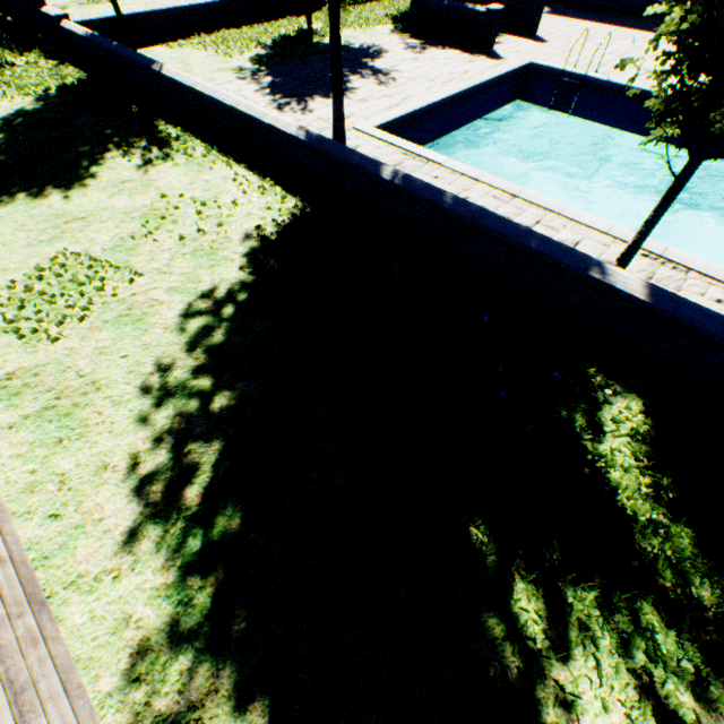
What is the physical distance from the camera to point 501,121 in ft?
41.2

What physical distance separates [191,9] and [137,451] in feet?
54.7

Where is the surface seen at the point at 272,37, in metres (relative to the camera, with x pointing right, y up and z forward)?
(-3.20, 11.55, 12.90)

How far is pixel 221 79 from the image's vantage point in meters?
10.3

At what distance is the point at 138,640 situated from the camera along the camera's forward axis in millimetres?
2709

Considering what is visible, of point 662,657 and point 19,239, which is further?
point 19,239

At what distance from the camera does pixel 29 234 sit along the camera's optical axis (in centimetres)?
575

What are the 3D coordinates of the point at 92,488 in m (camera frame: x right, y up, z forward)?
(-2.52, -1.18, 3.38)

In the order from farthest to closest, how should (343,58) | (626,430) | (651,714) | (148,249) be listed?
1. (343,58)
2. (148,249)
3. (626,430)
4. (651,714)

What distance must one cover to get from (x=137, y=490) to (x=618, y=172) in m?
15.2

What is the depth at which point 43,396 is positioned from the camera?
397 cm

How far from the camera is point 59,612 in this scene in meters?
2.81

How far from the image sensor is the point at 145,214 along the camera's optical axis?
20.1ft

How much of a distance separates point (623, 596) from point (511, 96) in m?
14.4

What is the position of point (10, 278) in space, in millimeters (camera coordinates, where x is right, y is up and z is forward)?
(-4961, 1174, 5113)

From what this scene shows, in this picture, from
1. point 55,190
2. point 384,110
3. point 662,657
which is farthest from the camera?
point 384,110

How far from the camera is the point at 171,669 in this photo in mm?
2615

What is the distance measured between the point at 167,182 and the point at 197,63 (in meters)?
7.44

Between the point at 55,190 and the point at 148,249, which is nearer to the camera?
the point at 148,249

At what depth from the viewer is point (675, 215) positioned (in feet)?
33.4

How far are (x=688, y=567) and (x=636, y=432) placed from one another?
124cm

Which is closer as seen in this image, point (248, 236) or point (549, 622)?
point (549, 622)

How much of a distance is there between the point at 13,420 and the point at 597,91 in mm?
15600
